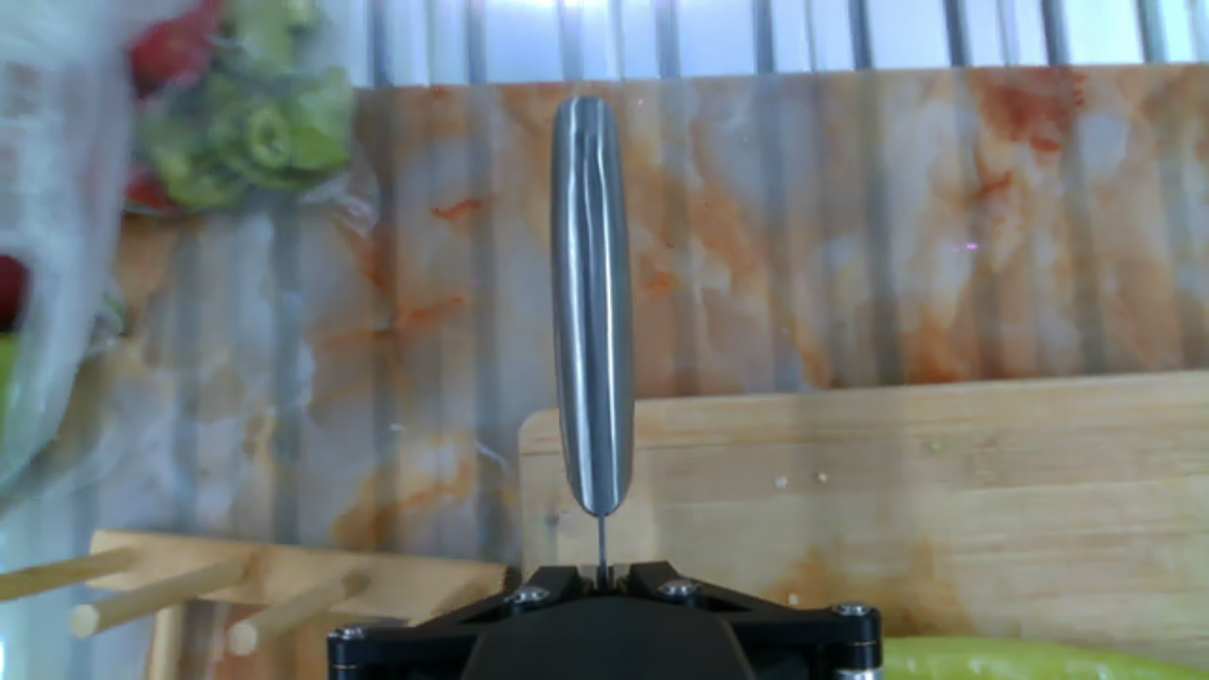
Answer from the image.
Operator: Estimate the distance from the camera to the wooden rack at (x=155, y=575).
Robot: 324 millimetres
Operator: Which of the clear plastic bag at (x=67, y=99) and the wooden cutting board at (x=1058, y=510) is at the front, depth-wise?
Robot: the clear plastic bag
